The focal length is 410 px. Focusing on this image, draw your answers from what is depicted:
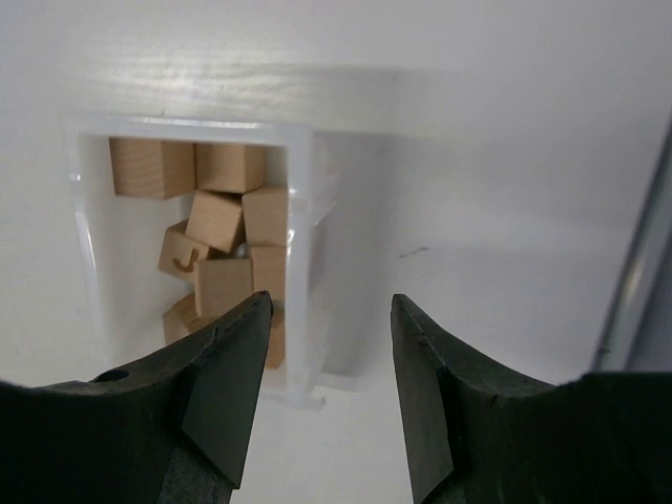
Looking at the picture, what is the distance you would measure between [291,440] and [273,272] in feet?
0.53

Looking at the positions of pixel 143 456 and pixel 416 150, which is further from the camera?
pixel 416 150

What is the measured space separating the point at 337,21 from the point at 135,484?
231 mm

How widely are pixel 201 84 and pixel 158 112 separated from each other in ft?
0.12

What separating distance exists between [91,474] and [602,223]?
0.26m

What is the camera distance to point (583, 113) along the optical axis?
0.22m

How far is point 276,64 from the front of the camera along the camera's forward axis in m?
0.24

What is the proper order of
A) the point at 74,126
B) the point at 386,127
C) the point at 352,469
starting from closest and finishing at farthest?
the point at 74,126, the point at 386,127, the point at 352,469

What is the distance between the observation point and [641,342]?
9.95 inches

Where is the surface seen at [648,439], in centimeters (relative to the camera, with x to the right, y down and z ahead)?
(2.3, 1.4, 3.1)

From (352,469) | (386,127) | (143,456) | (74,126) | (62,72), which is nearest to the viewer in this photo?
(143,456)

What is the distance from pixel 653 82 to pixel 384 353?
21.7 centimetres

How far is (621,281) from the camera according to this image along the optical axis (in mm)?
242

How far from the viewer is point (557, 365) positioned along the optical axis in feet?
0.86

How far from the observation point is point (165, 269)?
0.827 feet

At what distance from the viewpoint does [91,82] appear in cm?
26.0

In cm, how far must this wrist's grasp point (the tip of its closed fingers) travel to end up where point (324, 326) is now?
13.9

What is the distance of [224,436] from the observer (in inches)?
3.75

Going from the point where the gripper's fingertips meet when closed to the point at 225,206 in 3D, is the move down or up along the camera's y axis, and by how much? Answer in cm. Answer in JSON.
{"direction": "up", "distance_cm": 4.3}

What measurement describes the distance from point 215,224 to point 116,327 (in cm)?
7.7

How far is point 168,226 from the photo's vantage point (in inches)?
10.35

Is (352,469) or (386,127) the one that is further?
(352,469)

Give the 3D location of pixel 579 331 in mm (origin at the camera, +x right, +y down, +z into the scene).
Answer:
(145, 50, 253)

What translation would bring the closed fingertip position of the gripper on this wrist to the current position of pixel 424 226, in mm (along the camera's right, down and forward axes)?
(54, -33, 102)

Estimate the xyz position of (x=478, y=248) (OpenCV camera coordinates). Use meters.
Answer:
(0.081, -0.001, 0.249)

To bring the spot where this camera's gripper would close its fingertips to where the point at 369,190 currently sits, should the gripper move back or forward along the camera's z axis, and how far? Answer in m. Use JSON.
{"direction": "forward", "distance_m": 0.101}

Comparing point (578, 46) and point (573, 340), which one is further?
point (573, 340)
